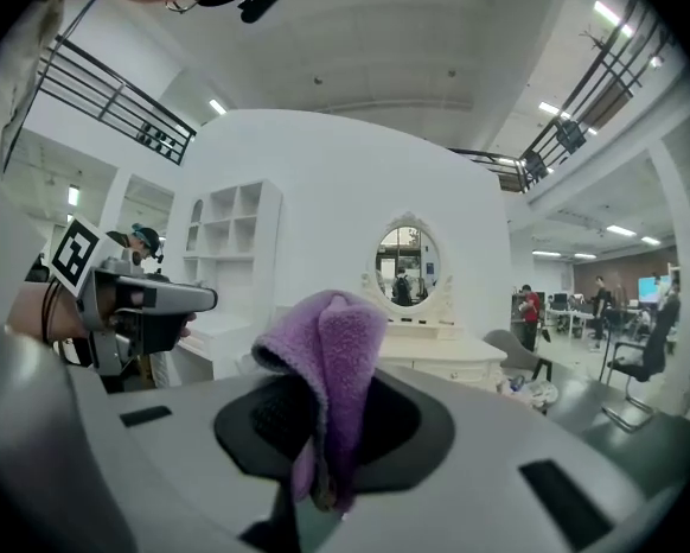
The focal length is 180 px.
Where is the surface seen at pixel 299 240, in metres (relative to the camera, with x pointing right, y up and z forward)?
(-0.367, 0.292, 1.394)

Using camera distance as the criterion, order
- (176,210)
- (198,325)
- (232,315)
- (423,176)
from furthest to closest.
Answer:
(176,210)
(232,315)
(423,176)
(198,325)

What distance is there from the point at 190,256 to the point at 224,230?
432 millimetres

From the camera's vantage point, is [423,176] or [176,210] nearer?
[423,176]

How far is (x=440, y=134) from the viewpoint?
364.4 cm

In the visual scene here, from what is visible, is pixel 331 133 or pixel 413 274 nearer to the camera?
pixel 413 274

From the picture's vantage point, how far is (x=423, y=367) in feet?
2.50

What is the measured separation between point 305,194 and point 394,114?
4.49m

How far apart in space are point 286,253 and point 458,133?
5360mm

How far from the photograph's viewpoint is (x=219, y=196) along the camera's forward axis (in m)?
1.41

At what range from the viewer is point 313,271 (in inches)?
52.89

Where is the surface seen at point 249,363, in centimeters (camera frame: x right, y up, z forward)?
(-66.4, -61.6, 108.8)

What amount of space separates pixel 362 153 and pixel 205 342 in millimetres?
1782

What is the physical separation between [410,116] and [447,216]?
179.39 inches

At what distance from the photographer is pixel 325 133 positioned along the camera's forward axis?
142.6 cm

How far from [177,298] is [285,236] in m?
1.37

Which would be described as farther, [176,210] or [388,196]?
[176,210]

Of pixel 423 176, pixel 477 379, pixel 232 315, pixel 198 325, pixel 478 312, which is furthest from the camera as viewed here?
pixel 232 315

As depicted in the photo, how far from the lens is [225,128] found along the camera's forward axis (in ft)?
5.86

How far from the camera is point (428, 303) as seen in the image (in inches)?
44.89

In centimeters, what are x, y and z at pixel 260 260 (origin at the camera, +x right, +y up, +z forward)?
(-64.1, 12.0, 126.5)

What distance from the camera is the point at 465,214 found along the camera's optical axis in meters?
1.13

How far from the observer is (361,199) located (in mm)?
1296
